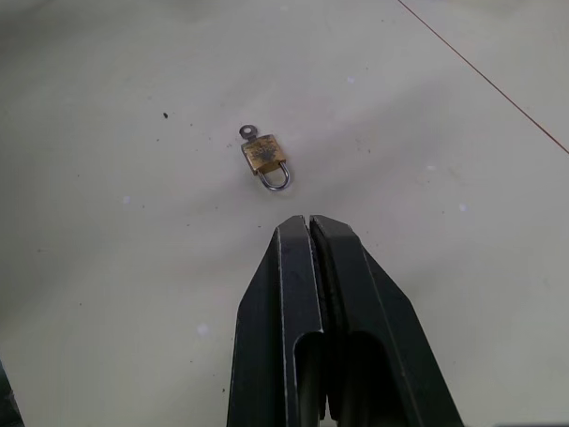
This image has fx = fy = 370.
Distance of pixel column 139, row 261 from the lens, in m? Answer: I'd estimate 0.21 meters.
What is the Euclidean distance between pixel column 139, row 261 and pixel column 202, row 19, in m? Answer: Just about 0.20 meters.
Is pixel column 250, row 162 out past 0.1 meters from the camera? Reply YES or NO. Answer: YES
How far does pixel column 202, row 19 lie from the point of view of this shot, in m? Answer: About 0.29 meters from the camera.
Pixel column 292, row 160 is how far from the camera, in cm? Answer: The camera is 25 centimeters from pixel column 292, row 160.
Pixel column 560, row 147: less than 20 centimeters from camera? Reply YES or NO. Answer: NO
